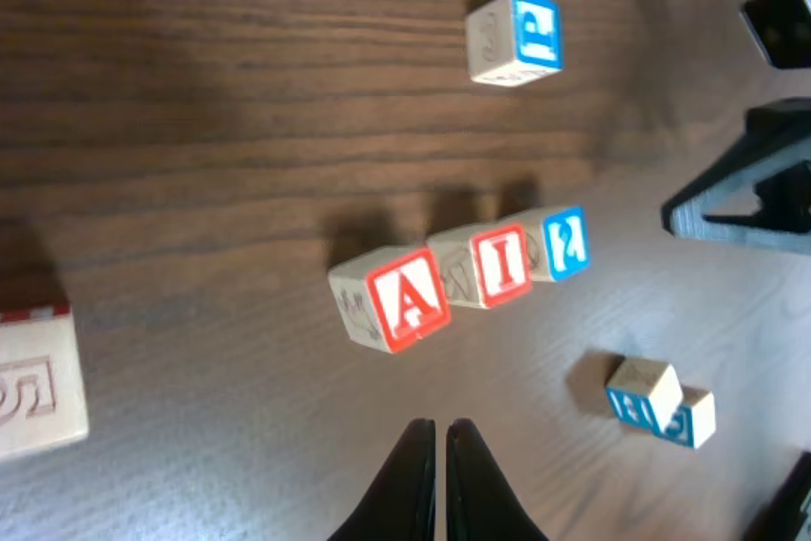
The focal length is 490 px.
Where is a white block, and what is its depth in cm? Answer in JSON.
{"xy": [515, 24], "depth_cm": 20.4}
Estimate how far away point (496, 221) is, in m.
0.242
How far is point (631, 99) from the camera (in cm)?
31.1
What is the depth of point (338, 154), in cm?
19.0
